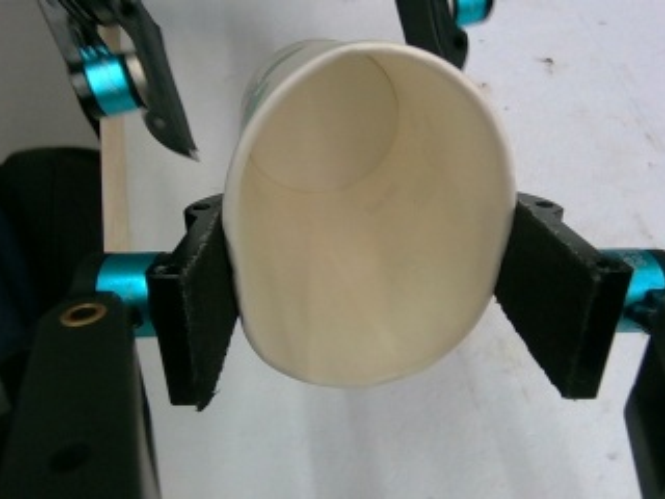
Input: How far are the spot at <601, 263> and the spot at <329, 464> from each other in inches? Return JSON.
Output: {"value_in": 5.8}
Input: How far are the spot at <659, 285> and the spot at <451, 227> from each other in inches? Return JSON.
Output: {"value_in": 2.0}
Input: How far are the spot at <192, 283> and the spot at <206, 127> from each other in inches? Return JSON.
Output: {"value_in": 7.5}
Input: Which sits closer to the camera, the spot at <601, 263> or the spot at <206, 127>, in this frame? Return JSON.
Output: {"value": "spot at <601, 263>"}
